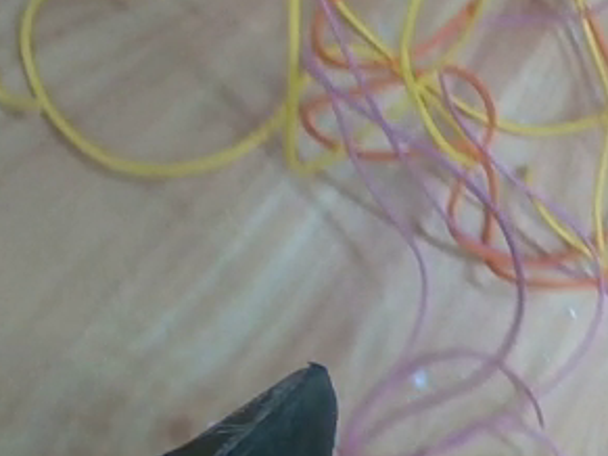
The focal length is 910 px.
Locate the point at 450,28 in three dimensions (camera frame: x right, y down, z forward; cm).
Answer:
(3.8, -5.2, 23.6)

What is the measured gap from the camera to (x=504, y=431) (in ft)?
0.772

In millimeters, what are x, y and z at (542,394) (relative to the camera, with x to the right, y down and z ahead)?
(64, 45, 238)

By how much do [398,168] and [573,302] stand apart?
62mm

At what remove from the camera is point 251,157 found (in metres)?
0.224

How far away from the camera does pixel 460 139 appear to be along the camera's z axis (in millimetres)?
235

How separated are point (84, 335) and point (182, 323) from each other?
21 millimetres

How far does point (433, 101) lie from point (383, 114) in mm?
14

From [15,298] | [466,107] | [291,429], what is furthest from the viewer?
[466,107]

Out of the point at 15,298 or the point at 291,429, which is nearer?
the point at 291,429

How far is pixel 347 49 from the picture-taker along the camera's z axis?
230 mm

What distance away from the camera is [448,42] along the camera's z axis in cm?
23.6

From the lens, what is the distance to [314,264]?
0.743ft

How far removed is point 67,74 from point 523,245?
11.6 centimetres

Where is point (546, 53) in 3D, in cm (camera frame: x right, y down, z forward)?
(6.6, -4.8, 24.2)

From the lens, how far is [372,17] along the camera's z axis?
23.2 cm

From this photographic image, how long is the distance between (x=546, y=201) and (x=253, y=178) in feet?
0.255

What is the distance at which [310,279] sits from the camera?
0.226 metres

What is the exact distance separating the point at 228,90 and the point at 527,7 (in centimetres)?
8.3

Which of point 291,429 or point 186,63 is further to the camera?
point 186,63

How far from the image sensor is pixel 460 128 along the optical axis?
236mm

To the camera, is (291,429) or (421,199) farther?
(421,199)

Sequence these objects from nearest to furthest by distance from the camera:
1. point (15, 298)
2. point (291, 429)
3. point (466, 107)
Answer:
point (291, 429), point (15, 298), point (466, 107)
